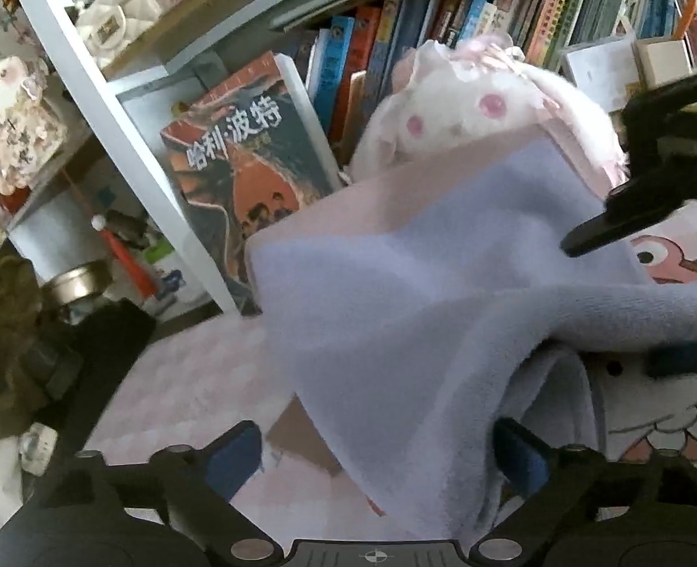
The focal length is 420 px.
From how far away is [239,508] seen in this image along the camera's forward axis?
0.244 meters

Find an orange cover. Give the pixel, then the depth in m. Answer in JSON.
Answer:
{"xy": [252, 170], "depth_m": 0.380}

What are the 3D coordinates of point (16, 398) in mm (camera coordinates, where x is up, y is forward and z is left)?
(-139, 425, 452)

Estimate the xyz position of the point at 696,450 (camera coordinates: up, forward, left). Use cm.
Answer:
(-7.1, 13.0, -15.5)

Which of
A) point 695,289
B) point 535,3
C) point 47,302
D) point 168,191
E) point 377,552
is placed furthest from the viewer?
point 47,302

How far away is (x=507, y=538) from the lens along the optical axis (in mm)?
57

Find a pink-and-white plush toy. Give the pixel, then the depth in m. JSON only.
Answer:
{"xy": [484, 108], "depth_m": 0.271}

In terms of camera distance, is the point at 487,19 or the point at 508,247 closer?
the point at 508,247

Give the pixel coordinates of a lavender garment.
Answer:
[433, 295]

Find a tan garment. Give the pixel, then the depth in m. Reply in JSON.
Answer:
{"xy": [303, 440], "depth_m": 0.263}

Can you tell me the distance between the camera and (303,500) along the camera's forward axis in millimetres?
227

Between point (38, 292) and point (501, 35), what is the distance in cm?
67.1

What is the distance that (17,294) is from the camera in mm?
491

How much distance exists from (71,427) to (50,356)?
4.16 inches

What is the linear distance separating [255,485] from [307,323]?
0.454 feet

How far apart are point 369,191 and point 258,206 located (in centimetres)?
14.3

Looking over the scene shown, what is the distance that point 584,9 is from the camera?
323 millimetres

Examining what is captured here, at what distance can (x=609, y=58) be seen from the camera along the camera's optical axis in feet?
1.071

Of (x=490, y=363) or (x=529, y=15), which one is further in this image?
(x=529, y=15)

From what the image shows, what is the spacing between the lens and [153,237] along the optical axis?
0.666 meters

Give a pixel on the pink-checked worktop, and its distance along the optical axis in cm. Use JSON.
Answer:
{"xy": [196, 380], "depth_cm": 41.1}

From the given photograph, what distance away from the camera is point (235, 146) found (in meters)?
0.378
